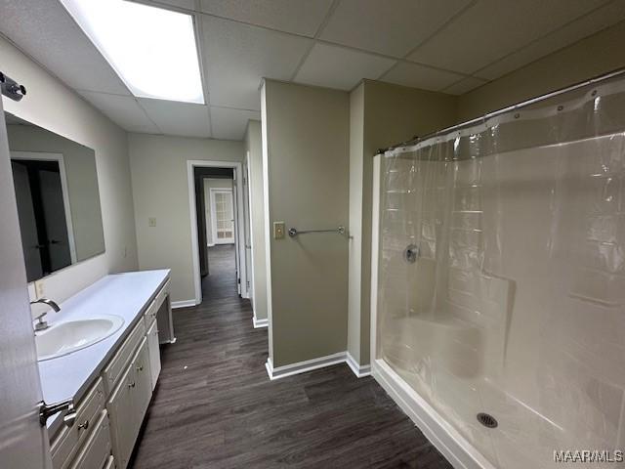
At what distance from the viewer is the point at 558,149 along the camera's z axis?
1395 mm

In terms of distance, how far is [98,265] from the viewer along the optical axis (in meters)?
2.18

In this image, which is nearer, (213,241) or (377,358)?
(377,358)

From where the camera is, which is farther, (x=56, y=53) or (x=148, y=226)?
(x=148, y=226)

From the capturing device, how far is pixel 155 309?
195 centimetres

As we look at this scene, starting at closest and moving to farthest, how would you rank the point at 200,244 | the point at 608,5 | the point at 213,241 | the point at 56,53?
the point at 608,5 < the point at 56,53 < the point at 200,244 < the point at 213,241

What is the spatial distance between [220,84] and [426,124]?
5.42 feet

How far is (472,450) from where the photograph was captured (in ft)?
4.25

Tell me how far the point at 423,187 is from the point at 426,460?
5.32 feet

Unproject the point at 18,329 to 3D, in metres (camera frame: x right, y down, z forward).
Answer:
(-0.70, 0.23, 0.60)

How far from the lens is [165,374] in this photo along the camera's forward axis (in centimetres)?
210

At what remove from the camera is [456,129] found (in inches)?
55.2

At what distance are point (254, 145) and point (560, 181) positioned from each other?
246cm

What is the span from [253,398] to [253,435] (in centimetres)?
30

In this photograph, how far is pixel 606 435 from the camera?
3.57ft

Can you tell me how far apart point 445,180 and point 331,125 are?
0.96 metres

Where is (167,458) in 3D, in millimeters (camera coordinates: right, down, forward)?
(-817, 1262, 1402)

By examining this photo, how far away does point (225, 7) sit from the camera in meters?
1.14

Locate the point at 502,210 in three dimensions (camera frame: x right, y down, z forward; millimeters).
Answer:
(1193, -150, 1564)

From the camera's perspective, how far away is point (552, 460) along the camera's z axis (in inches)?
48.6

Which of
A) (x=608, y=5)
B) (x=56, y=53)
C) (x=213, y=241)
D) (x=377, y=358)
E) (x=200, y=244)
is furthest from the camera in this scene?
(x=213, y=241)

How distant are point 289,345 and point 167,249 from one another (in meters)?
2.22

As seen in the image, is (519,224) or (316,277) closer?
(519,224)
